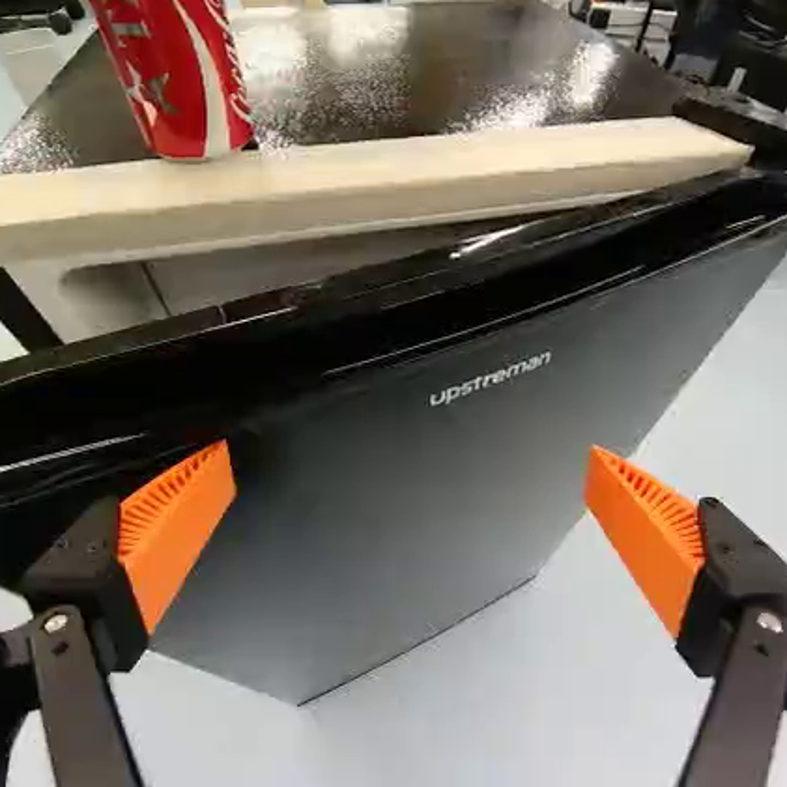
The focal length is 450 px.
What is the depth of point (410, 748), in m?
0.68
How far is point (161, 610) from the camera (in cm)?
13.1
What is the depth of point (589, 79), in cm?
33.8
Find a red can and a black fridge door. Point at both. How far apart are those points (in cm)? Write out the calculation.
Red can: pixel (165, 32), depth ~ 19.3 cm
Black fridge door: pixel (414, 451), depth ~ 25.1 cm
Offset across the image ~ 22.4 cm
Depth offset = 25.1 - 19.3 = 5.8 cm
Total distance = sqrt(offset across the image**2 + depth offset**2) = sqrt(22.4**2 + 5.8**2) = 23.1 cm
